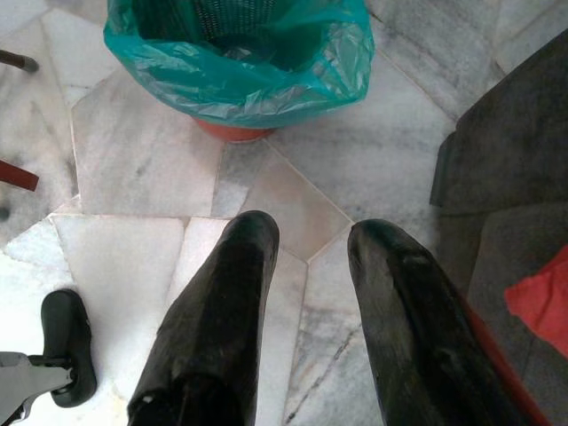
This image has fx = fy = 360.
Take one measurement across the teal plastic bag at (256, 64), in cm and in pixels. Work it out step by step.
Real size ≈ 27.2 cm
Edges: (122, 64), (370, 64)
Apparent size = 370 - 122 = 248 px
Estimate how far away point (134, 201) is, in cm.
64.4
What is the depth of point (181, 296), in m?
0.07
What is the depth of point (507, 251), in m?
0.40
